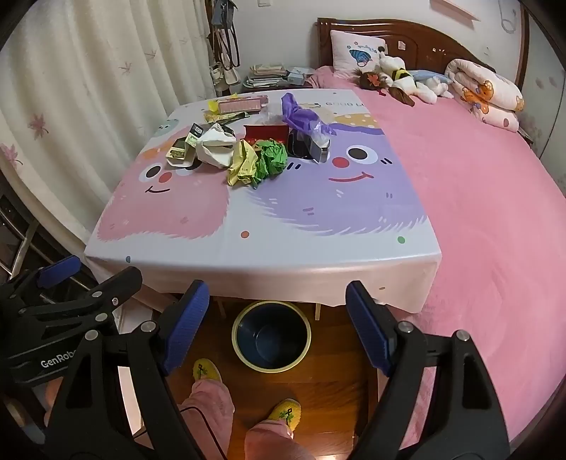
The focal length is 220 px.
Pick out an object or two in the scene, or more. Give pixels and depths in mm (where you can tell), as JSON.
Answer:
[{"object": "pink bed", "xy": [478, 198]}, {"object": "rolled quilt", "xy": [485, 94]}, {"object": "bin", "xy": [271, 336], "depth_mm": 793}, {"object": "green paper", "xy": [271, 159], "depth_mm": 377}]

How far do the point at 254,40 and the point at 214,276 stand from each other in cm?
173.7

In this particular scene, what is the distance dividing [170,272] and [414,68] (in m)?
2.000

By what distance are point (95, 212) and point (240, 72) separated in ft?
4.946

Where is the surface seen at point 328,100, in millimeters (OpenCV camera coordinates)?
(164, -385, 605)

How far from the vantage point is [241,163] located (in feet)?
1.256

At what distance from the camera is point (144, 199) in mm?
418

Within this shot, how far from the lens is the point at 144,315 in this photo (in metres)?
0.749

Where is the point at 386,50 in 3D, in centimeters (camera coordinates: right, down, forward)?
(78.1, -122.1, 104.5)

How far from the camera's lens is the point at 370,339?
8.5 centimetres

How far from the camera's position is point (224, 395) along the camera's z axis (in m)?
0.544

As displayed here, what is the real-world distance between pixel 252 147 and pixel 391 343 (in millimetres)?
382

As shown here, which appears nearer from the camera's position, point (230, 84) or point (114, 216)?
point (114, 216)

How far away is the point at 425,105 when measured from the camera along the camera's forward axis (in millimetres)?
910

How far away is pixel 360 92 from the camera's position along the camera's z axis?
38.43 inches

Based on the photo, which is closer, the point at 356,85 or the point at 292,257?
the point at 292,257

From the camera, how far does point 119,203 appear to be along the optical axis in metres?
0.424

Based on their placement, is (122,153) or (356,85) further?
(356,85)
